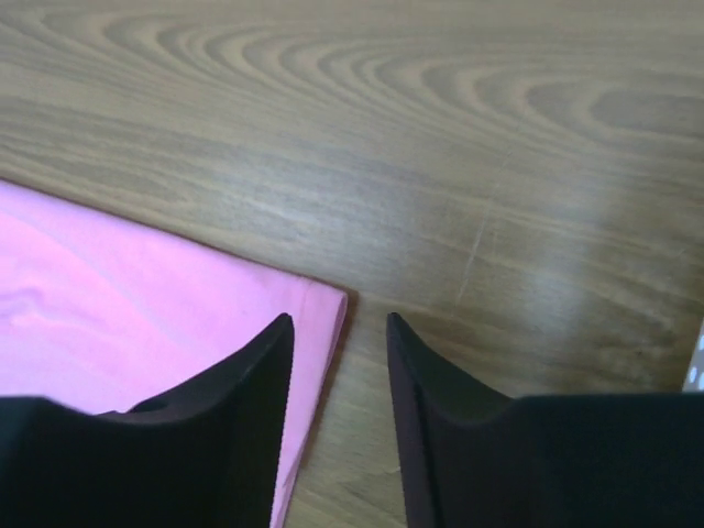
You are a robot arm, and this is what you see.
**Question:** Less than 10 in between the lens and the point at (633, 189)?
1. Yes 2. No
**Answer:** 1

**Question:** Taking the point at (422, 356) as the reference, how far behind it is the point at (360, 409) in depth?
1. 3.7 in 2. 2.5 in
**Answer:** 1

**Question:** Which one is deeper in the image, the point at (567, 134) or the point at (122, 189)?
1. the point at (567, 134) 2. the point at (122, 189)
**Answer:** 2

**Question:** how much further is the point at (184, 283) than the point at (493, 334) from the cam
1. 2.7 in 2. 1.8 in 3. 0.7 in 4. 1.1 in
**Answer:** 2

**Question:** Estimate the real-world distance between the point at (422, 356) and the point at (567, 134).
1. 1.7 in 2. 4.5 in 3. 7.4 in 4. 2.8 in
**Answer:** 2

